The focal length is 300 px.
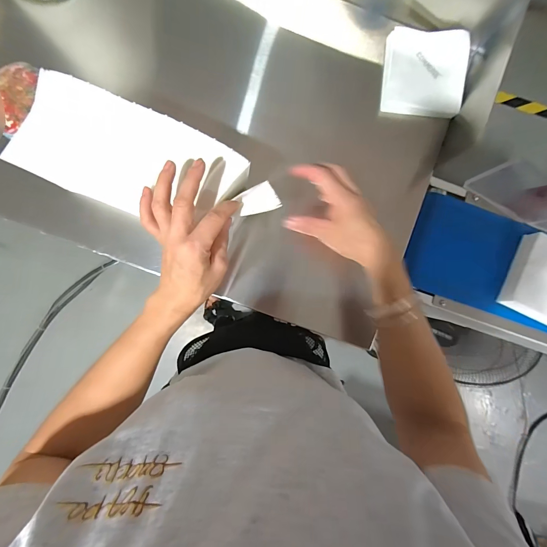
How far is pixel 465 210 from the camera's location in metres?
0.477

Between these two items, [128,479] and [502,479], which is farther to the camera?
[502,479]

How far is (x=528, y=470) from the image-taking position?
1.561 m

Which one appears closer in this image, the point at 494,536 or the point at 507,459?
the point at 494,536

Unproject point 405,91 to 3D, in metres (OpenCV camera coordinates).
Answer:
(0.203, -0.278, 0.455)

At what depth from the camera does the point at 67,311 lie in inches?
51.73

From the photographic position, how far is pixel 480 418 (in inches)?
52.41

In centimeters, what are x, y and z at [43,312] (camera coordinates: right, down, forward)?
(-105.7, 18.0, 136.7)

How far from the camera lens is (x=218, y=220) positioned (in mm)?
307

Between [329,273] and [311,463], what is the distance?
69.5 cm

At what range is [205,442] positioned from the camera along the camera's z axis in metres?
0.207

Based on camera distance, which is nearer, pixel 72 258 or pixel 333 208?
pixel 333 208

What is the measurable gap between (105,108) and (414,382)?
0.470 metres

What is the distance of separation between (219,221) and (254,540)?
0.820ft

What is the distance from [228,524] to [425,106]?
21.89 inches

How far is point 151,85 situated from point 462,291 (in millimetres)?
711

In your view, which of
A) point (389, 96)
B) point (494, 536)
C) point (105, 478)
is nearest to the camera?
point (105, 478)

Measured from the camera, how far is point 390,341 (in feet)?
1.192

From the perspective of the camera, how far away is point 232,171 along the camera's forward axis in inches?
13.55

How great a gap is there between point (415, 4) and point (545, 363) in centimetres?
154.1

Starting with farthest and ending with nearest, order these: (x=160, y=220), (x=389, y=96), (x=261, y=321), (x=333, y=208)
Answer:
(x=261, y=321), (x=389, y=96), (x=333, y=208), (x=160, y=220)

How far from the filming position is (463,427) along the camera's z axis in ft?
0.998

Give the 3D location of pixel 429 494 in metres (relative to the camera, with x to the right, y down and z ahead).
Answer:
(0.100, 0.141, 0.190)
